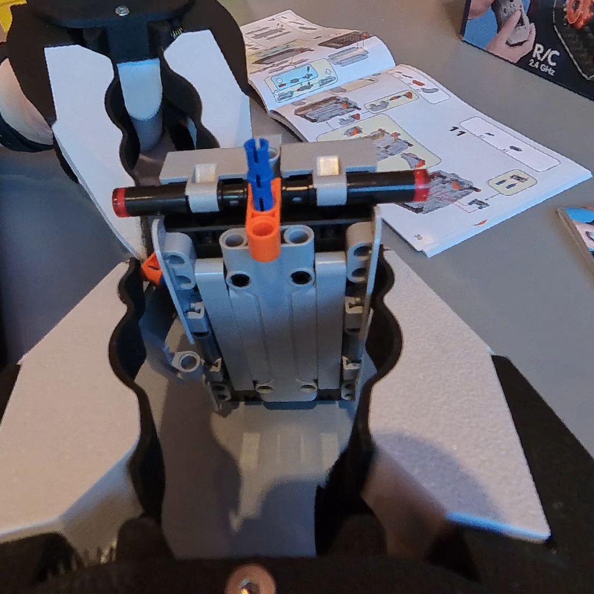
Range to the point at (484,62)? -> 378 millimetres
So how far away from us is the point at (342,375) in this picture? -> 155 millimetres
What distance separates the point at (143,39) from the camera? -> 185 millimetres
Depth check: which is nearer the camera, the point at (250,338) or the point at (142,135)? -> the point at (250,338)
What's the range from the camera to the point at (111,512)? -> 66 millimetres
